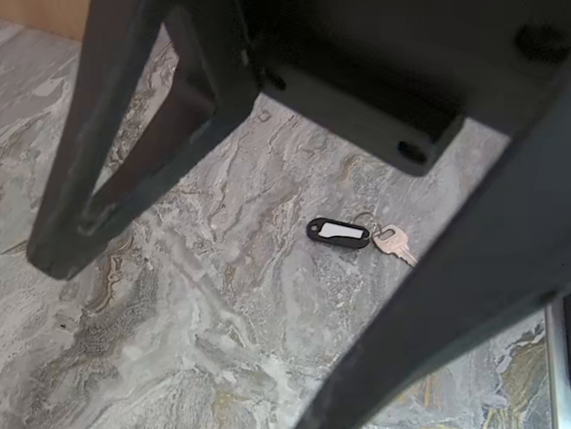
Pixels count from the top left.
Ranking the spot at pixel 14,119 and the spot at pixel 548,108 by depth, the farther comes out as the spot at pixel 14,119.
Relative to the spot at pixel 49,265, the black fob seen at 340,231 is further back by 0.33 m.
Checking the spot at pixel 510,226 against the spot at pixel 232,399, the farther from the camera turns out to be the spot at pixel 232,399.
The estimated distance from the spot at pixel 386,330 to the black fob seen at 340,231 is 0.36 m.
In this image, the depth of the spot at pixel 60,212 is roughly 0.11 m.
